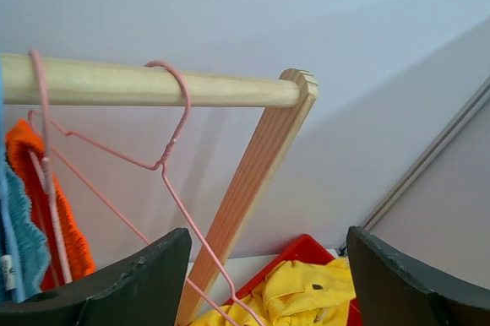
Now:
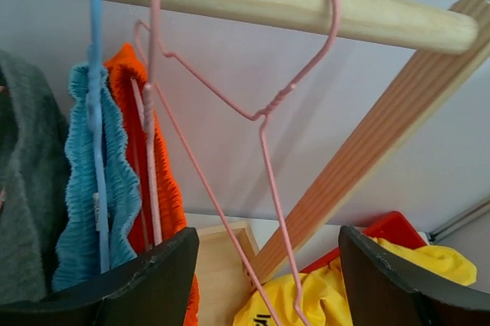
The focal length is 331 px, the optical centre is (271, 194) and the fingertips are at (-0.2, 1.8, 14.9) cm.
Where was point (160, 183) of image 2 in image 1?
[66, 237]
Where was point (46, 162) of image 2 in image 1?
out of view
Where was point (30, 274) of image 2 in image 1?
out of view
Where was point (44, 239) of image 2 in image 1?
out of view
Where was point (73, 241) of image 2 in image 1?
out of view
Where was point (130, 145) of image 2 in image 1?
[34, 208]
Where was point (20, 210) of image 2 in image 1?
out of view
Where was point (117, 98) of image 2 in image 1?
[16, 169]
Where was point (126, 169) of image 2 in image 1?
[32, 229]
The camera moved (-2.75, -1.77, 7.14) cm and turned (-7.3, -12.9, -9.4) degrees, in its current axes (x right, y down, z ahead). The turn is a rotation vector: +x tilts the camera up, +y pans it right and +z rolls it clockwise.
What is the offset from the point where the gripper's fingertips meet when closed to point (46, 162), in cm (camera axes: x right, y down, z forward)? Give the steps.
Match in image 1: out of view, so can't triangulate
Estimated depth ≈ 25.5 cm
Right of the camera ≈ -17.6 cm
Down from the camera ≈ -2.5 cm
Offset = (right, down, depth) - fingertips = (-17.6, -2.5, 25.5) - (-0.2, 1.8, 14.9) = (-17.4, -4.3, 10.6) cm
Between the fingers? no
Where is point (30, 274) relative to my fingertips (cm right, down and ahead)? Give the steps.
Match in image 1: out of view, so can't triangulate
Estimated depth ≈ 20.0 cm
Right of the camera ≈ -14.7 cm
Down from the camera ≈ 4.9 cm
Offset = (right, down, depth) - fingertips = (-14.7, 4.9, 20.0) - (-0.2, 1.8, 14.9) = (-14.5, 3.1, 5.1) cm
Between the fingers? no
